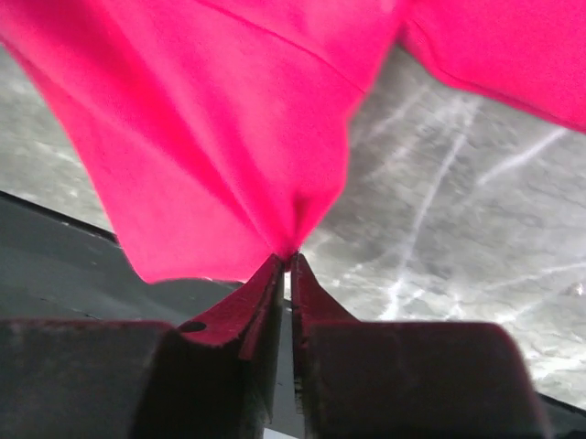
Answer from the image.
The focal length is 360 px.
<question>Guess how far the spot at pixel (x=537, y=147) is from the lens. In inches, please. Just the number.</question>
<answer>5.9</answer>
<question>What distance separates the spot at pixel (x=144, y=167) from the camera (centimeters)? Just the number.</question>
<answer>17.2</answer>
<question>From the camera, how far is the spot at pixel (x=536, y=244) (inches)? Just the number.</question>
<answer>6.8</answer>
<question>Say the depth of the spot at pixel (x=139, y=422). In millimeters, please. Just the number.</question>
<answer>28</answer>
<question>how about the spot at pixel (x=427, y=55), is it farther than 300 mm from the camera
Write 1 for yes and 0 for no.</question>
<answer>0</answer>
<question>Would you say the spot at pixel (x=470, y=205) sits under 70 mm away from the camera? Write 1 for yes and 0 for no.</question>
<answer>0</answer>
